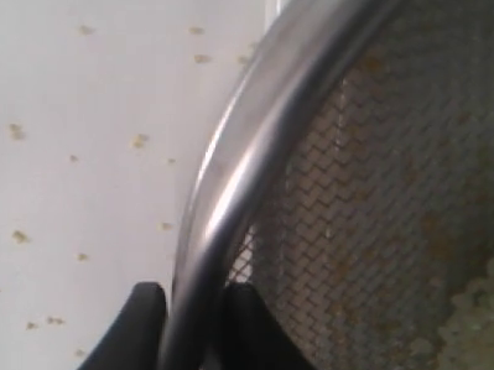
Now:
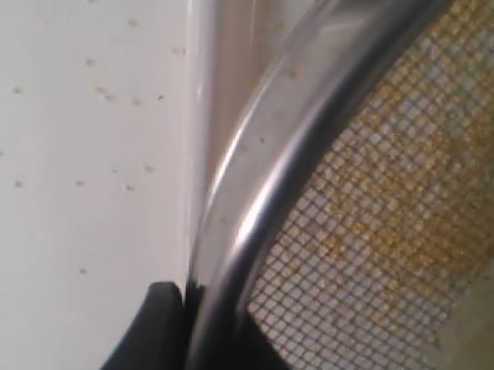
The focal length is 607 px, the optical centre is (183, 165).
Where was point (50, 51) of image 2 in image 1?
[121, 213]
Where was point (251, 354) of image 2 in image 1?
on the gripper
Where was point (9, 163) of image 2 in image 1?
[73, 331]
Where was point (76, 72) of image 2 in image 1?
[151, 235]
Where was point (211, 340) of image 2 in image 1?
on the gripper
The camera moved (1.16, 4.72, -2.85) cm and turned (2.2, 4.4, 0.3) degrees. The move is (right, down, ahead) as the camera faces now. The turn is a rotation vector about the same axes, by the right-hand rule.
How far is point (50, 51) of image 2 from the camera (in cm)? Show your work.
In image 1: (121, 213)
Lens distortion: small
Corrected for the turn = (121, 213) rotated by (-2.2, -4.4, -0.3) degrees = (73, 238)
Parallax in y = 238 - 51 = 187 px
Pixels from centre = 238 - 165 = 73 px
Depth = (focal length * move down - pixels from centre * move ahead) / parallax = (607 * 4.72 - 73 * (-2.85)) / 187 = (2865.04 - (-208.05)) / 187 = 3073.09 / 187 = 16.4 cm
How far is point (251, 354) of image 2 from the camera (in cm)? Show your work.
In image 1: it moves with the camera, so can't triangulate
Estimated depth ≈ 8.8 cm
